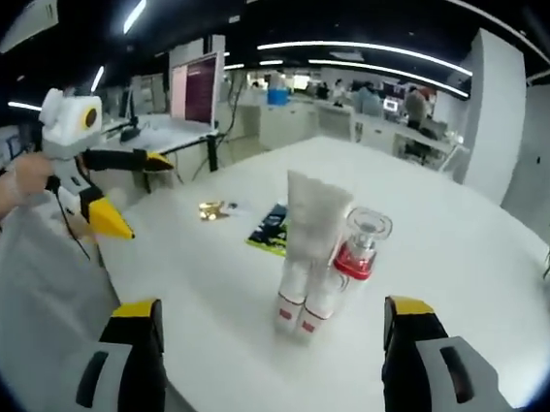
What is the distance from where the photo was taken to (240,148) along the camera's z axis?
3206 mm

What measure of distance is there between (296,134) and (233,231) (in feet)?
8.006

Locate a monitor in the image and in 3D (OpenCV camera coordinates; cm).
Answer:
(202, 85), at (-21.8, -36.6, 51.9)

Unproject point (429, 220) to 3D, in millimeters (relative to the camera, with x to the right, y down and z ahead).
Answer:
(423, 37, 449)

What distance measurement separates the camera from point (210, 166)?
80.1 cm

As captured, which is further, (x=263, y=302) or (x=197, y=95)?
(x=197, y=95)

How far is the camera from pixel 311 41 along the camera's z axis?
3.771m

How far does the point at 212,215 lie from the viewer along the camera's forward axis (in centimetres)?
43.5

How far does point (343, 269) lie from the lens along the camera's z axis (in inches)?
6.47

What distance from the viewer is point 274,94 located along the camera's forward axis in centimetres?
278.6

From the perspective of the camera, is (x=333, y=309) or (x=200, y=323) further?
(x=200, y=323)

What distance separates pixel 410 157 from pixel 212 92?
130.83 inches

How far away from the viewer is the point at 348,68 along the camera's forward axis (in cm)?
424.0

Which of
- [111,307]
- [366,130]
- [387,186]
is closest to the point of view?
[111,307]

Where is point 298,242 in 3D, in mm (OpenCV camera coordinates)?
(22, 35, 192)

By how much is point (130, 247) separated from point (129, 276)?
0.260ft

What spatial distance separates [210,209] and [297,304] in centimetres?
33.2

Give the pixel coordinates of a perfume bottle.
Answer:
(357, 244)

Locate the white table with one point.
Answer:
[470, 297]

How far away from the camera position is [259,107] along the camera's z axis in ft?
9.670

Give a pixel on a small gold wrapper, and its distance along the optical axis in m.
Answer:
(211, 209), 0.453 m
